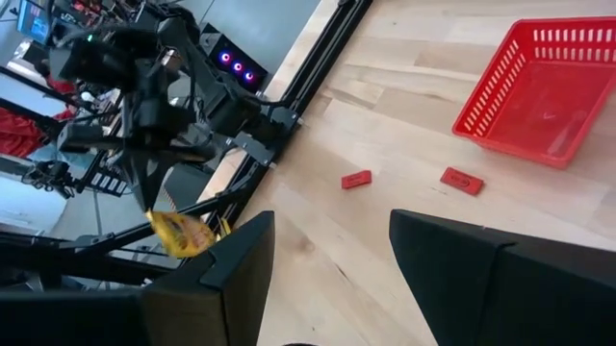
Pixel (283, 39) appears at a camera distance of 2691 mm.
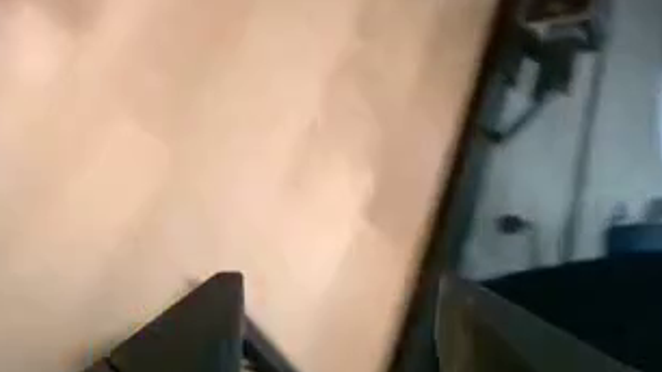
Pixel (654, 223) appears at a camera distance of 1566 mm.
